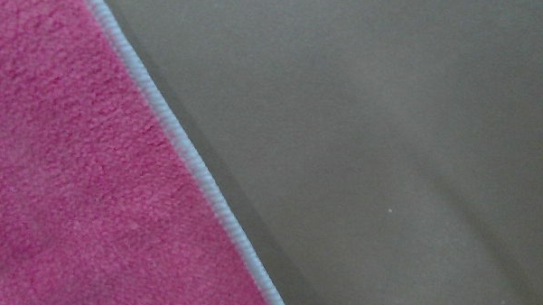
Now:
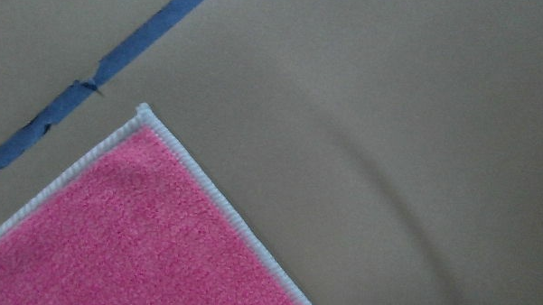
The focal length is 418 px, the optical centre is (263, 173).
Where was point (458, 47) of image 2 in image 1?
out of view
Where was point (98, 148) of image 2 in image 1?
out of view
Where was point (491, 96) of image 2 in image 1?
out of view
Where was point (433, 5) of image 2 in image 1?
out of view
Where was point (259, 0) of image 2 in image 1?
out of view
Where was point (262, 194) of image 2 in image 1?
out of view
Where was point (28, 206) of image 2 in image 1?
out of view
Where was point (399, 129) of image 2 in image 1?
out of view
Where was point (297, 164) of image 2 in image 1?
out of view
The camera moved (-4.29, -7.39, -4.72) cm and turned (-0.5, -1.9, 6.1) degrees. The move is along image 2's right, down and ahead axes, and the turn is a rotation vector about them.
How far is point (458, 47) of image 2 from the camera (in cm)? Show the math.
Same point in image 1: out of view, so can't triangulate
Estimated depth: about 19.4 cm
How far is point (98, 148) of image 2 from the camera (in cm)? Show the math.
Same point in image 1: out of view, so can't triangulate
Estimated depth: about 20.0 cm
